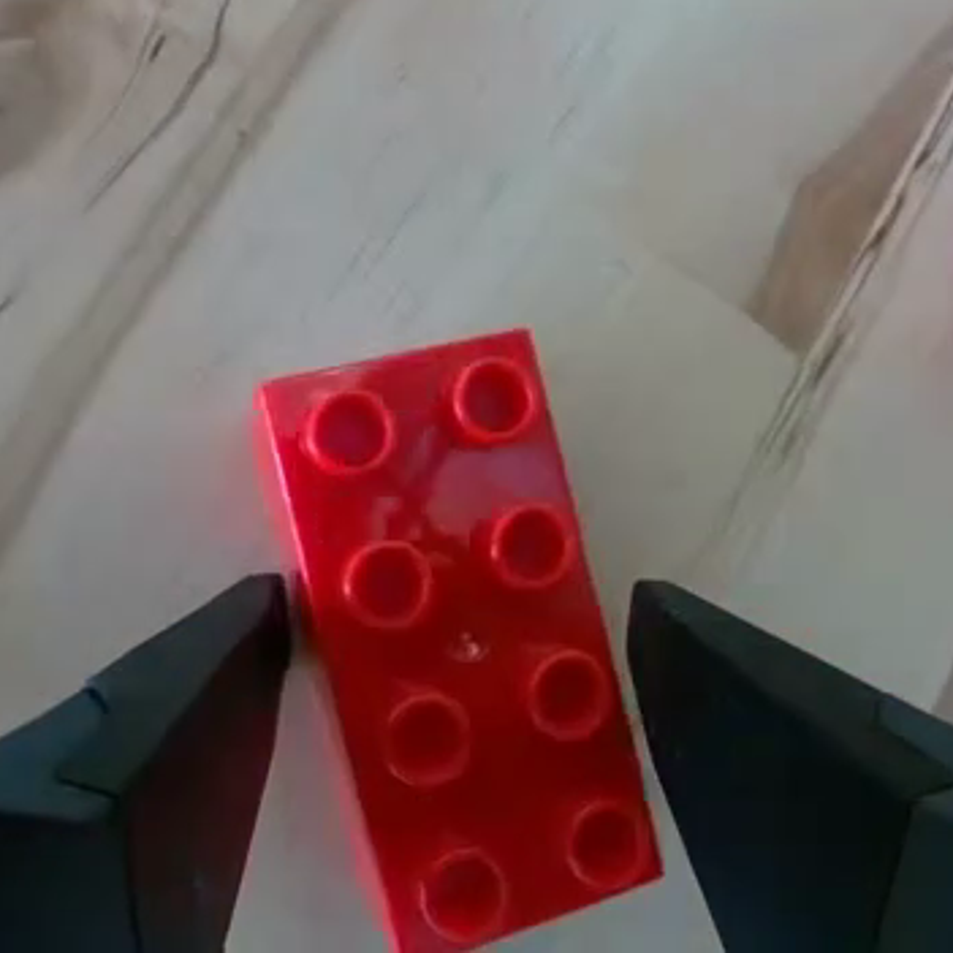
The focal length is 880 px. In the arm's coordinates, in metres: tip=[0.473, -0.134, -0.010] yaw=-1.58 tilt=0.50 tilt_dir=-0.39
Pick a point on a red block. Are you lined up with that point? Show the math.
Red block: at (462, 636)
Where the gripper would land: (471, 625)
Error right in the picture ≈ -0.007 m
Error up in the picture ≈ 0.000 m
Picture right, in the arm's axes = (cos(yaw), sin(yaw)) = (cos(-1.58), sin(-1.58)) = (-0.009, -1.000)
Picture up, in the arm's axes = (-sin(yaw), cos(yaw)) = (1.000, -0.009)
Move = error right × picture right + error up × picture up = -0.007 × (-0.009, -1.000) + 0.000 × (1.000, -0.009) = (0.000, 0.007) m
New position = tip + move = (0.473, -0.134) + (0.000, 0.007) = (0.473, -0.127) m
Distance to move = √(0.000² + 0.007²) = 0.007 m
Lined up (within 0.02 m)? 0.007 < 0.02, so yes
